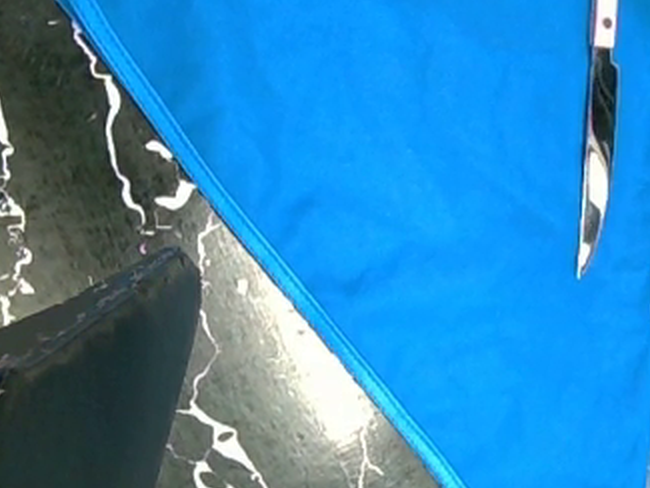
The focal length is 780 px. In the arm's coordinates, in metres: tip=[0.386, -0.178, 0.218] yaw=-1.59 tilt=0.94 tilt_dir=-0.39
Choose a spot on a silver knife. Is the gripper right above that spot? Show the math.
Silver knife: pixel (601, 105)
Where the gripper would land: (223, 204)
Gap right in the picture ~ 0.193 m
Gap up in the picture ~ 0.051 m
Picture right, in the arm's axes = (cos(yaw), sin(yaw)) = (cos(-1.59), sin(-1.59)) = (-0.019, -1.000)
Picture up, in the arm's axes = (-sin(yaw), cos(yaw)) = (1.000, -0.019)
Move = gap right * picture right + gap up * picture up = 0.193 * (-0.019, -1.000) + 0.051 * (1.000, -0.019) = (0.047, -0.194) m
Goal = tip + move = (0.386, -0.178) + (0.047, -0.194) = (0.433, -0.372) m
Length of the move = sqrt(0.047**2 + (-0.194)**2) = 0.200 m
Lined up (within 0.02 m)? 0.200 >= 0.02, so no
